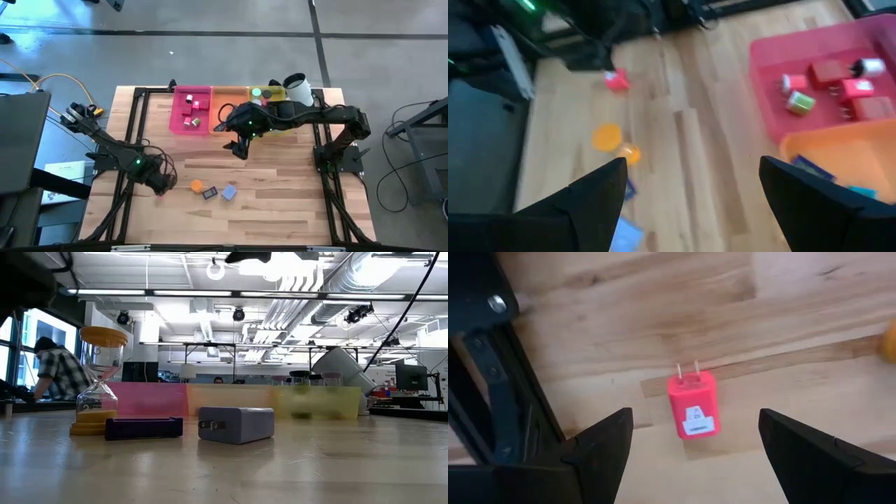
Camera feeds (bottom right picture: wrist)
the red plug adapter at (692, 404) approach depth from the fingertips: 42 millimeters
